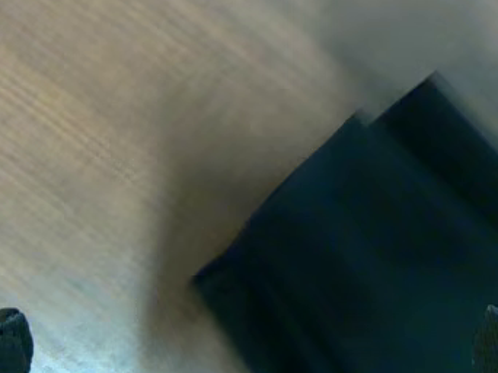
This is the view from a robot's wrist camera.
Q1. Gripper pointing at the black garment at x=404, y=235 with under 30 mm of offset from its axis? Reply YES or NO.
A1. NO

Q2. how far forward must the claw go to be level with the black garment at x=404, y=235
Use a full sentence.
A2. The approach-axis offset between the TCP and the black garment at x=404, y=235 is 81 mm.

